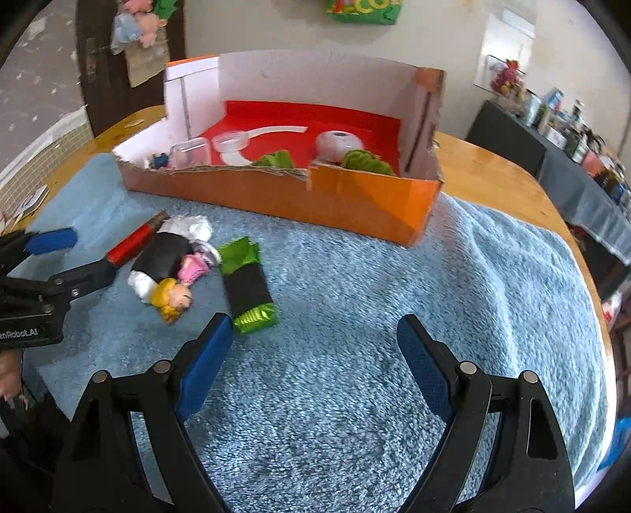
depth of the point at [346, 189]
Give it in cm. Number only.
Answer: 13.2
Quick sanity check: the blue towel seen at [355, 276] more than 20cm out from the camera? Answer not visible if you can't see it.
Answer: no
Give the pixel coordinates of an orange box. Answer not visible if you can't see it.
Answer: [355, 197]
